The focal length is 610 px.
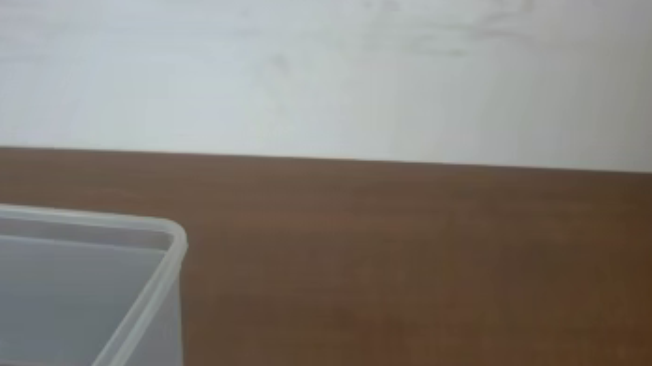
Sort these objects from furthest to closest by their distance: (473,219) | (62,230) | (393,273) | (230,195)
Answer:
(230,195) > (473,219) > (393,273) > (62,230)

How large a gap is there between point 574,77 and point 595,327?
0.946 ft

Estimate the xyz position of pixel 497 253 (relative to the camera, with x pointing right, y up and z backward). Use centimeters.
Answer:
(13.6, -5.6, -47.3)

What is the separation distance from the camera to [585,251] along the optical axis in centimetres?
47.8

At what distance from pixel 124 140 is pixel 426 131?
1.028 ft

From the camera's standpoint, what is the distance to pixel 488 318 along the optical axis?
39.7cm

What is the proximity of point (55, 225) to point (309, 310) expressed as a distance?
0.557ft

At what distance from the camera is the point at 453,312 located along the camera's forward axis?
1.316 ft

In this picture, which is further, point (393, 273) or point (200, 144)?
point (200, 144)

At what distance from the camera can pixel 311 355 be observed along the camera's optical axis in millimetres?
363

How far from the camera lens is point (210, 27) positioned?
1.931 feet

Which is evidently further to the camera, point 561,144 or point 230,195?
point 561,144

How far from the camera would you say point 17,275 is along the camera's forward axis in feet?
1.047

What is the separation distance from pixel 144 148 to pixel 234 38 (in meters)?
0.154

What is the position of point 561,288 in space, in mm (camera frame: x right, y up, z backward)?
(172, -77, -431)

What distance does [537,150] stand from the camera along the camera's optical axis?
2.039 ft

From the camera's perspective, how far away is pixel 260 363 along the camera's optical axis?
35.5 cm

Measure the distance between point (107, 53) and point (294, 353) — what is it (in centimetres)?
38.4

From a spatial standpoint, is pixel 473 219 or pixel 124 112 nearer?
pixel 473 219

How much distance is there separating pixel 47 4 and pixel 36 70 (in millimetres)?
67

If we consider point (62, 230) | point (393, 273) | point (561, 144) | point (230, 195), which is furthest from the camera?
point (561, 144)

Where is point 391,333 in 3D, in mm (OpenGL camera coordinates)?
(42, -97, -382)

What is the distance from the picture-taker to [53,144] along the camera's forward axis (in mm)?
649
